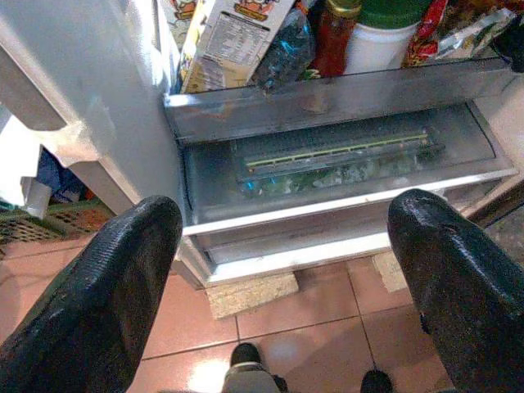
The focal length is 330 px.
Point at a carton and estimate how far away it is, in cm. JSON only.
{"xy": [232, 33], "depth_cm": 32.3}
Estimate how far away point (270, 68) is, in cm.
36.1
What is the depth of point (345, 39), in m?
0.361
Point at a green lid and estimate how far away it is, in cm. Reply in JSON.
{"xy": [381, 14], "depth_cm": 34.9}
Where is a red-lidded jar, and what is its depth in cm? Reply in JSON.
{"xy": [339, 16], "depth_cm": 33.6}
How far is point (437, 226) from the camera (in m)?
0.077
